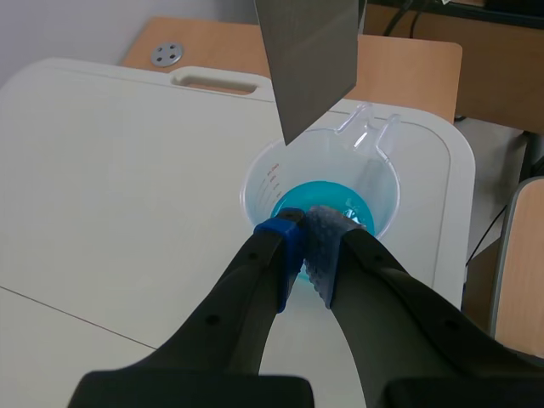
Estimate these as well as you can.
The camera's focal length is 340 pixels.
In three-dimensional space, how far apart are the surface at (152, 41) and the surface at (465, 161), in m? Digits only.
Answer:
0.756
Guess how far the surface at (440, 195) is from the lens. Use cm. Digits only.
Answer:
27.6
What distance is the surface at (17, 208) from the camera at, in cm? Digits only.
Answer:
33.7
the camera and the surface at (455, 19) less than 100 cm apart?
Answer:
Yes.
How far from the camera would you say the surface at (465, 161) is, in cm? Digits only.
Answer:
28.6
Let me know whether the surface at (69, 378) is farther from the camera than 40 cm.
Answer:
No.
